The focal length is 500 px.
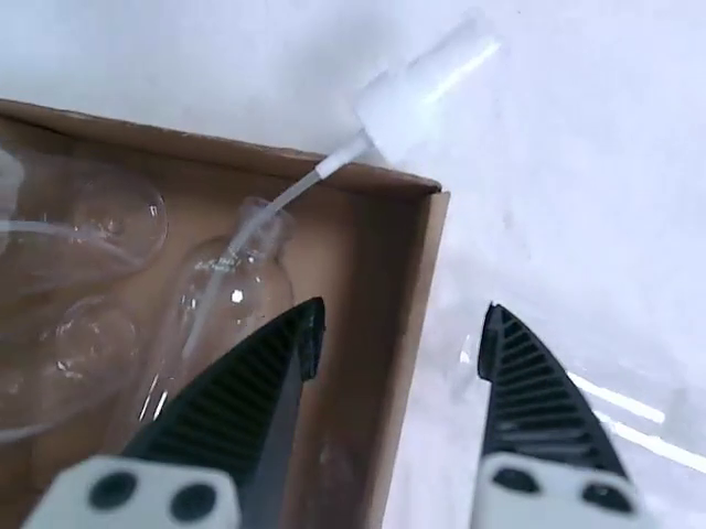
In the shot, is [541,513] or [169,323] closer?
[541,513]

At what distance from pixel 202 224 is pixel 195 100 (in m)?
0.051

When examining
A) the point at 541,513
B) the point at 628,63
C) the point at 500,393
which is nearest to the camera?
the point at 541,513

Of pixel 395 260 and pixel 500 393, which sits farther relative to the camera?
pixel 395 260

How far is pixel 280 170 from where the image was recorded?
179 millimetres

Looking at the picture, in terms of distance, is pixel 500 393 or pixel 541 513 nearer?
pixel 541 513

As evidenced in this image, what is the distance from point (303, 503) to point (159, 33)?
0.667 ft

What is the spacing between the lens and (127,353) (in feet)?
0.693

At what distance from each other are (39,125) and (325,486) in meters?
0.177

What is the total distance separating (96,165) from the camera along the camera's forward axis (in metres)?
0.203

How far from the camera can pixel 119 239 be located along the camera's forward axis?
0.675 ft

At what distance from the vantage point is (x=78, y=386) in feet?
0.691

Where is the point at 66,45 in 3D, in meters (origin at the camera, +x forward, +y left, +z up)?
(0.215, 0.120, 0.090)

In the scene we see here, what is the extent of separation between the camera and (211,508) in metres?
0.072

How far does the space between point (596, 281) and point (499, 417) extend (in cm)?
11.9

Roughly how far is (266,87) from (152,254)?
0.271 ft

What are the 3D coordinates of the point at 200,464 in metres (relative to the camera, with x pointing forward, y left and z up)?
(0.083, 0.024, -0.034)

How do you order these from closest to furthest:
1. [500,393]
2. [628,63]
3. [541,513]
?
[541,513]
[500,393]
[628,63]

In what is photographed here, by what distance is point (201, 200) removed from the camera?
20.5 centimetres

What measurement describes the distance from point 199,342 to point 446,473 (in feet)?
0.370

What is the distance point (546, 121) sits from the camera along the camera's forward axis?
7.45 inches

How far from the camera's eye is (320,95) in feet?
0.654

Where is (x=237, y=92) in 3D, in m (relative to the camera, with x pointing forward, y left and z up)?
(0.204, 0.044, 0.067)
